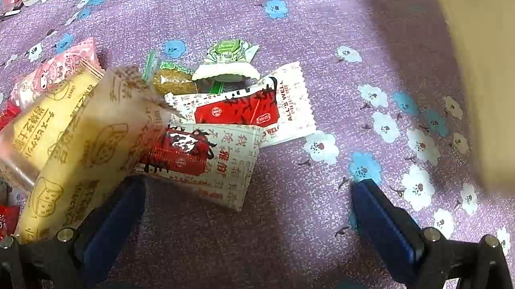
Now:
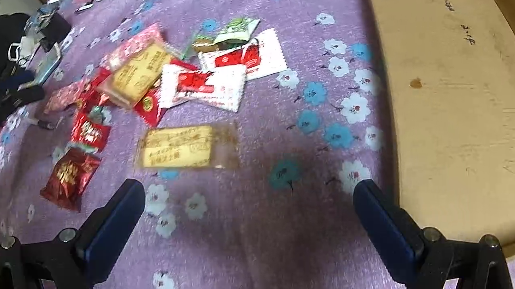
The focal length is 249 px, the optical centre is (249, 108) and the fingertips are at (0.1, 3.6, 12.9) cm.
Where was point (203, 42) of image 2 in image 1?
[172, 76]
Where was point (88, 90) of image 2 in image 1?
out of view
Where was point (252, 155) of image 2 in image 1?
[285, 285]
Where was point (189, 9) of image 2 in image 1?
[142, 23]
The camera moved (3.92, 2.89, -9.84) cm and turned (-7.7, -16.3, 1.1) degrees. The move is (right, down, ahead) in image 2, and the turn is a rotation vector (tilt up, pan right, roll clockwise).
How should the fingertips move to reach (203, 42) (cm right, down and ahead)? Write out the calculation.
In image 1: (172, 76)
Lens distortion: small
With the camera's turn undone = (172, 76) rotated by (7.7, 16.3, -1.1) degrees = (243, 44)
Disparity in x = 243 - 203 = 40 px
Pixels from centre = 243 - 249 = -6 px
Depth = (focal length · move right - pixels from centre · move ahead) / disparity = (249 · 3.92 - (-6) · (-9.84)) / 40 = (976.08 - 59.04) / 40 = 917.04 / 40 = 22.9 cm
Right of the camera ≈ -4.4 cm
Down from the camera ≈ -6.3 cm
From the fingertips = (right, down, depth) - fingertips = (-4.4, -6.3, 22.9) - (0.1, 3.6, 12.9) = (-4.5, -9.9, 10.0) cm
Would the fingertips close on that exact spot? no
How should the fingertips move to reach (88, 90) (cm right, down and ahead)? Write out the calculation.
In image 1: out of view, so can't triangulate
Estimated depth ≈ 25.3 cm
Right of the camera ≈ -19.2 cm
Down from the camera ≈ -2.1 cm
From the fingertips = (right, down, depth) - fingertips = (-19.2, -2.1, 25.3) - (0.1, 3.6, 12.9) = (-19.3, -5.7, 12.4) cm
Would the fingertips close on that exact spot? no
